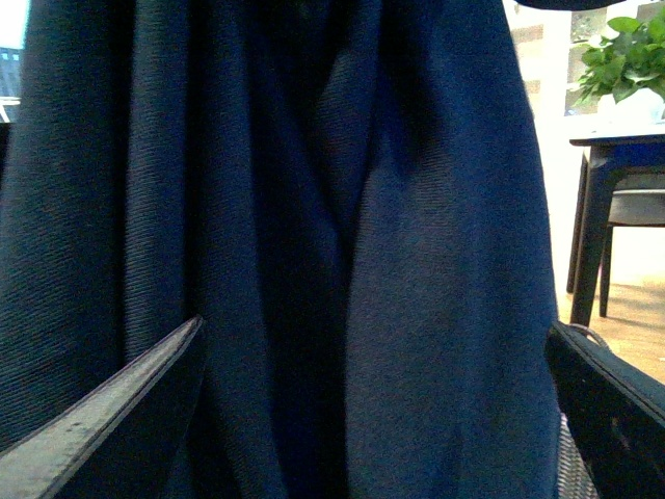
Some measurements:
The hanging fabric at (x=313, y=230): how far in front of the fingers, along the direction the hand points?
35 mm
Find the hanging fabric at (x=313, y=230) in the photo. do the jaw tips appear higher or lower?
lower
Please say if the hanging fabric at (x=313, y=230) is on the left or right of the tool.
left
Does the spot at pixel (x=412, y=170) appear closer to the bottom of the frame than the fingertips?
no
